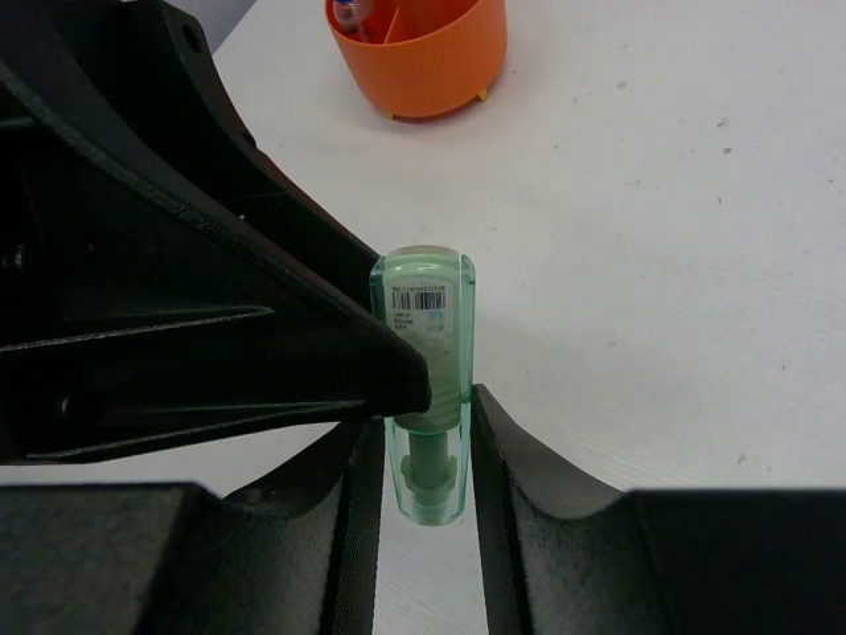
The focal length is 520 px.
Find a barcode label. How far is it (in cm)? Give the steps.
Position in the image: (406, 298)
Endpoints: (391, 300), (444, 298)
Size in pixels = √((444 − 391)² + (300 − 298)²) = 53 px
Actual size ≈ 1.3 cm
Distance from the camera = focal length × actual size / size in pixels = 520 × 1.3 / 53 = 12.8 cm
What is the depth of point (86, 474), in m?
0.412
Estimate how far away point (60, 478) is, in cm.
41.7
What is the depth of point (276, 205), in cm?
14.0
